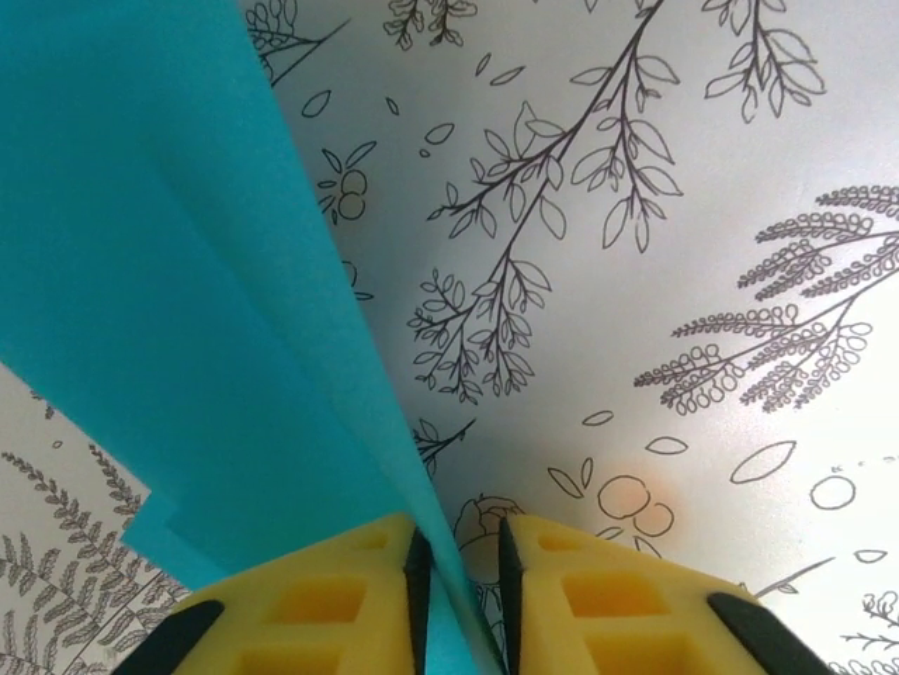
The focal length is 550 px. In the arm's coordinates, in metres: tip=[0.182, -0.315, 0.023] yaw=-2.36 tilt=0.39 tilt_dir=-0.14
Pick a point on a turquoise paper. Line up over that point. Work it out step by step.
Turquoise paper: pixel (179, 310)
Going straight down, the gripper lands at: (477, 511)
Offset right in the image ≈ -0.057 m
Offset up in the image ≈ 0.039 m
Image right, in the arm's axes = (cos(yaw), sin(yaw)) = (cos(-2.36), sin(-2.36)) = (-0.710, -0.704)
Image up, in the arm's axes = (-sin(yaw), cos(yaw)) = (0.704, -0.710)
Move = offset right × image right + offset up × image up = -0.057 × (-0.710, -0.704) + 0.039 × (0.704, -0.710) = (0.068, 0.012) m
Target = tip + move = (0.182, -0.315) + (0.068, 0.012) = (0.250, -0.303) m
Length of the move = √(0.068² + 0.012²) = 0.069 m
Lined up before the move (within 0.02 m)? 0.069 ≥ 0.02, so no
